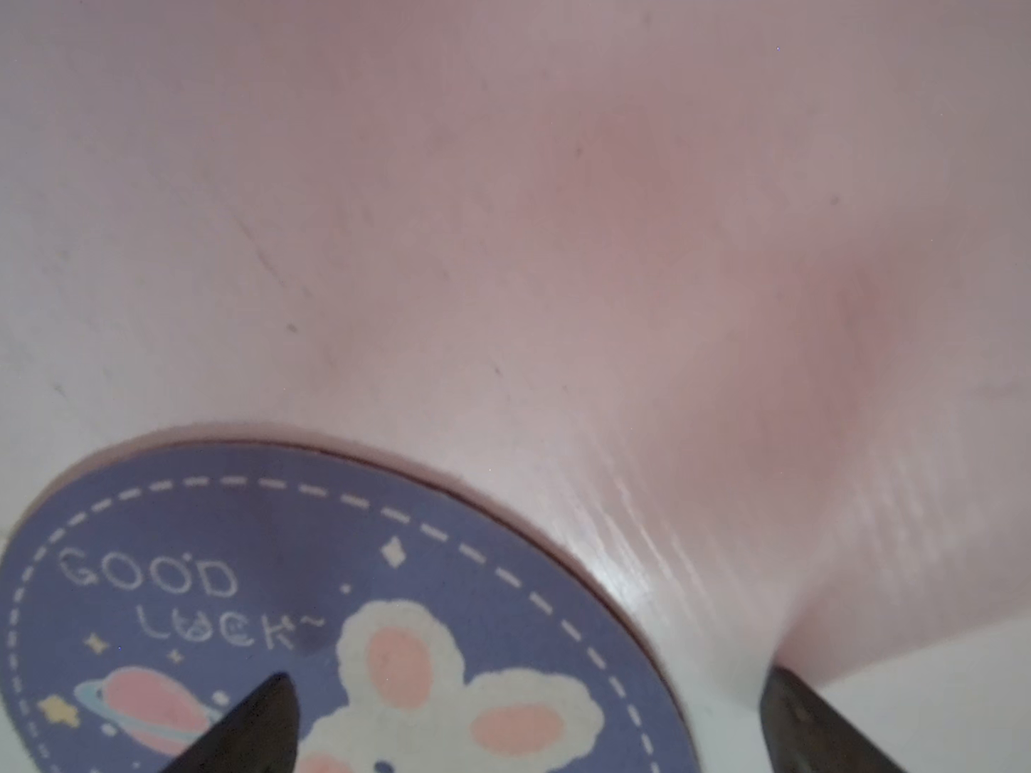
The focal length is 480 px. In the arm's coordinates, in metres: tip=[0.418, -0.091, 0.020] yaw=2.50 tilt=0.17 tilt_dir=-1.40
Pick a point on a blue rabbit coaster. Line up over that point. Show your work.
Blue rabbit coaster: at (205, 533)
Where the gripper would land: (546, 666)
Gap right in the picture ~ -0.073 m
Gap up in the picture ~ 0.026 m
Picture right, in the arm's axes = (cos(yaw), sin(yaw)) = (cos(2.50), sin(2.50)) = (-0.801, 0.598)
Picture up, in the arm's axes = (-sin(yaw), cos(yaw)) = (-0.598, -0.801)
Move = gap right * picture right + gap up * picture up = -0.073 * (-0.801, 0.598) + 0.026 * (-0.598, -0.801) = (0.043, -0.064) m
New position = tip + move = (0.418, -0.091) + (0.043, -0.064) = (0.461, -0.155) m
Length of the move = sqrt(0.043**2 + (-0.064)**2) = 0.077 m
Already lined up (within 0.02 m)? 0.077 >= 0.02, so no
